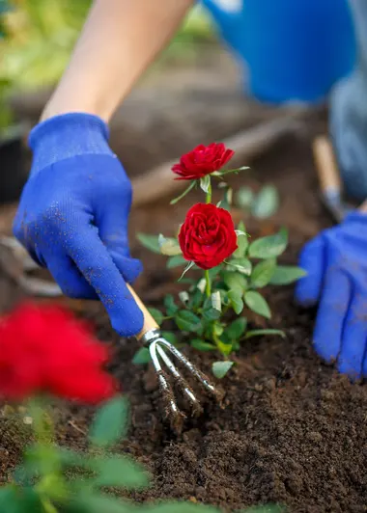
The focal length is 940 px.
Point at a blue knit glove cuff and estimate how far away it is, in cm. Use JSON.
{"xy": [68, 139], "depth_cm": 90.9}
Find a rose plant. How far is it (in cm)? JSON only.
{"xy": [217, 264], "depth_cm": 79.8}
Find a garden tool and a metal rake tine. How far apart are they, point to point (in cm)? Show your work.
Garden tool: at (164, 359), depth ≈ 79.8 cm
Metal rake tine: at (162, 378), depth ≈ 79.3 cm
Offset in the image plane ≈ 1.6 cm
Depth offset = 79.8 - 79.3 = 0.5 cm
Distance = √(offset in the image plane² + depth offset²) = √(1.6² + 0.5²) = 1.7 cm
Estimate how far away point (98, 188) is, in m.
0.876
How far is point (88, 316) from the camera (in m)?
1.040
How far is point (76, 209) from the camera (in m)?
0.842
